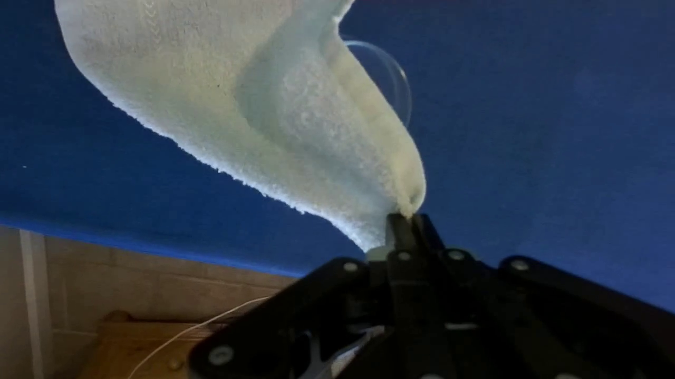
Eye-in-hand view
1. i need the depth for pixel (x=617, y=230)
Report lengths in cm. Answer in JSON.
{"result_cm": 39.8}
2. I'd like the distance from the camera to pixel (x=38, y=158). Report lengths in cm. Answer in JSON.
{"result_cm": 30.9}
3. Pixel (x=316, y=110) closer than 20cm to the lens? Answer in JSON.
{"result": true}
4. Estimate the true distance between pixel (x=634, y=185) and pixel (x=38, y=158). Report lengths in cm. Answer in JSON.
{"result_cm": 53.5}
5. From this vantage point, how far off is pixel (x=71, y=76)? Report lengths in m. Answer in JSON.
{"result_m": 0.292}
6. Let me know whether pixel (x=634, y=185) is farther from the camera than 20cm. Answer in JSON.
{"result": true}
